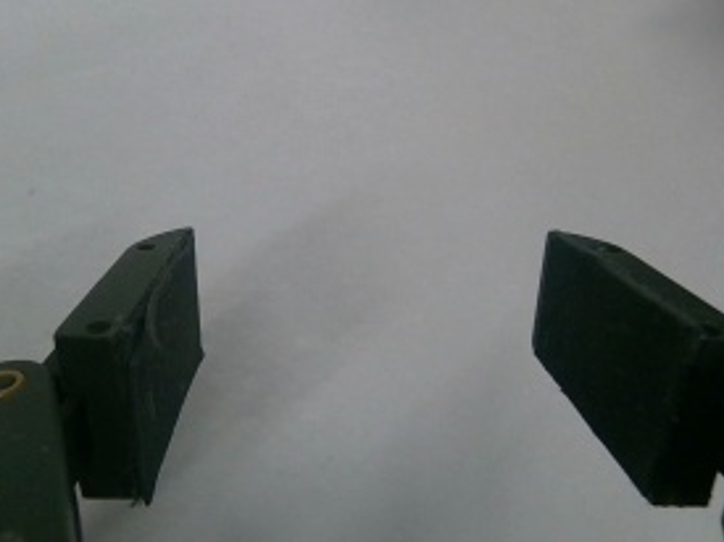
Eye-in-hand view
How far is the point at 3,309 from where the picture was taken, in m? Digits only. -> 0.115
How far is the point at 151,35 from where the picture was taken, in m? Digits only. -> 0.155
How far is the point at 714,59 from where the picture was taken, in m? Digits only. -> 0.271
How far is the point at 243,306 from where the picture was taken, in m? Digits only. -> 0.137
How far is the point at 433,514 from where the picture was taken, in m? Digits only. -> 0.137
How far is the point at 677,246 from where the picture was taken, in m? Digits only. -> 0.210
